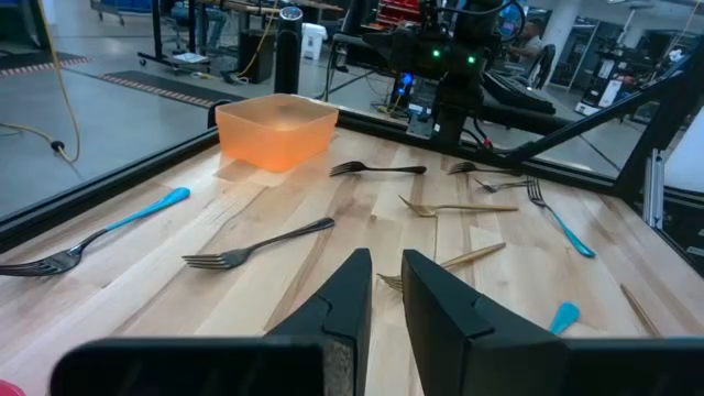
which way should the gripper go, right or left, to line up with the orange bin seen at (270,130)? Left.
Using the wrist camera's axes, express the position of the blue handle seen at (179,194) relative to the orange bin seen at (270,130) as left/right, up/down and forward/back distances. Left 84 mm, down 91 mm, back 87 mm.
